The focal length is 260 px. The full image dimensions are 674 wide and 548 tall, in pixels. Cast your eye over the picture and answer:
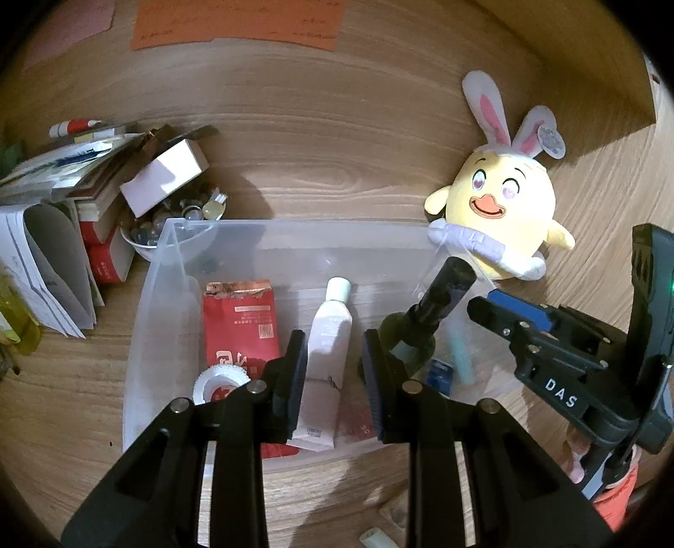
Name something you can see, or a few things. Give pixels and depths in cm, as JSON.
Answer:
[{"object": "bin", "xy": [295, 224], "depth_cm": 19.0}, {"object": "white tube", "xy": [332, 321], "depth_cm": 20.4}, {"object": "red packet", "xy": [240, 321], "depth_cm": 17.3}, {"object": "black stand", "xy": [404, 350], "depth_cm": 15.4}, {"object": "tabletop", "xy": [337, 148], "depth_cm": 27.5}]

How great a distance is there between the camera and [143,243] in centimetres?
17.1

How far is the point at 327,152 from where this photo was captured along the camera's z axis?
0.902 feet

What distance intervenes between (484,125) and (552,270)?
0.230 m

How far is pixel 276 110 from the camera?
8.75 inches

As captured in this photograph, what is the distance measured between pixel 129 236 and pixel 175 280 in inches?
3.04

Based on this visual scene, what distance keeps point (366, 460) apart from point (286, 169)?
11.43 inches

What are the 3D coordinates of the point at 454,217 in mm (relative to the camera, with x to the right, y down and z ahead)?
(153, -72, 308)

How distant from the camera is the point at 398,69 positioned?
21.7 cm

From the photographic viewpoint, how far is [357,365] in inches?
7.75

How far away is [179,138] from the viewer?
165 millimetres

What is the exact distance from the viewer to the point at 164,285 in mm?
136

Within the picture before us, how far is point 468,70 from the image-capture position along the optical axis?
224 mm

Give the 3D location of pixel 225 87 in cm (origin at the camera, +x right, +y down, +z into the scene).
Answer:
(-10.8, -17.9, 18.7)

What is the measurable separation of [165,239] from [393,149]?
0.897 ft

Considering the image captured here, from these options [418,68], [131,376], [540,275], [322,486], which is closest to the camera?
[131,376]

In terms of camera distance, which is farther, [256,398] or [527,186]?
[527,186]

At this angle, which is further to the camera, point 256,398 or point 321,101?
point 321,101
